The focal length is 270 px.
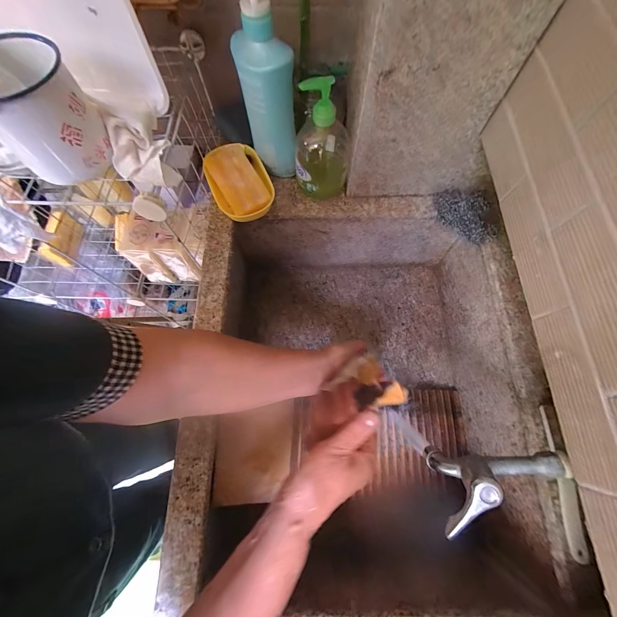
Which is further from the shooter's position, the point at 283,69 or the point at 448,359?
the point at 448,359

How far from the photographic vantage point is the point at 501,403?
0.429 m

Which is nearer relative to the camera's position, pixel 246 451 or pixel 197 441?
pixel 197 441

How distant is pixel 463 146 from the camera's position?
0.391m

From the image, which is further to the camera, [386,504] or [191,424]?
[386,504]

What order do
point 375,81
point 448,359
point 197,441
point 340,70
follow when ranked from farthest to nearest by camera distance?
1. point 448,359
2. point 340,70
3. point 197,441
4. point 375,81

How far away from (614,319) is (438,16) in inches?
12.29

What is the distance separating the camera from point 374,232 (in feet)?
1.789

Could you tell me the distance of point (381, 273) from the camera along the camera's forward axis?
67.4 centimetres

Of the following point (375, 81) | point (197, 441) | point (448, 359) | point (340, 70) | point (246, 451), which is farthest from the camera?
point (448, 359)

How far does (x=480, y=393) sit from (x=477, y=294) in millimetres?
177

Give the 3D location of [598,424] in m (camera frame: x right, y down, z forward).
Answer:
(0.236, 0.095, 0.221)

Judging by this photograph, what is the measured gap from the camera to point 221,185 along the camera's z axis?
1.448 feet

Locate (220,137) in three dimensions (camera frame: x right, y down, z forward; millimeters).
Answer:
(-180, -348, 552)

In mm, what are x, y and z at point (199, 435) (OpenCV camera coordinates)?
(-141, 165, 351)

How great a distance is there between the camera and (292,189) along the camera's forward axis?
48.7 centimetres

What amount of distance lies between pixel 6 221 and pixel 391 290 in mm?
662

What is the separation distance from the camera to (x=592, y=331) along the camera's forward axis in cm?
22.4

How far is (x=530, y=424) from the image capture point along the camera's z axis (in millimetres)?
356

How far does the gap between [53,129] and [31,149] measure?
42 mm

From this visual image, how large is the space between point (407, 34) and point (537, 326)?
0.323 meters

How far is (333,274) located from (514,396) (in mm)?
420

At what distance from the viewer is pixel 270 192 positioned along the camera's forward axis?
0.439 metres
